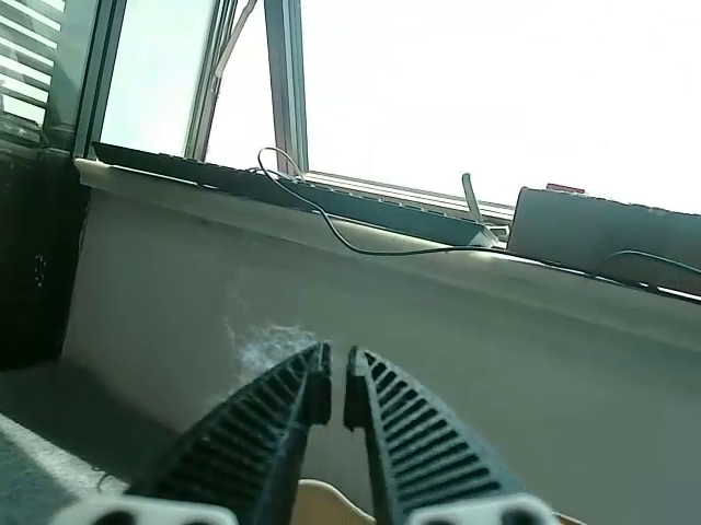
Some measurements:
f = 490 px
[request] Which is farther from the spot the photo was taken from, the surface at column 655, row 316 or the surface at column 262, row 27?
[A] the surface at column 262, row 27
[B] the surface at column 655, row 316
[reply] [A]
[request] From where the camera stands, is the surface at column 54, row 339 or the surface at column 537, row 371 closer?
[A] the surface at column 54, row 339
[B] the surface at column 537, row 371
[reply] [B]
[request] In this image, is the surface at column 277, row 415 over 20 cm away from the camera?
[A] No
[B] Yes
[reply] [A]
[request] Depth of the surface at column 275, row 178 from the viewer?
[A] 176.4 cm
[B] 333.3 cm
[C] 93.3 cm
[D] 49.4 cm
[reply] [D]
[request] Report the depth value at the surface at column 579, row 182.
[A] 395.3 cm
[B] 74.1 cm
[C] 129.5 cm
[D] 226.2 cm
[reply] [B]
[request] how far away is the surface at column 262, row 27 from the surface at column 655, row 316
[A] 161.9 cm
[B] 78.8 cm
[reply] [B]
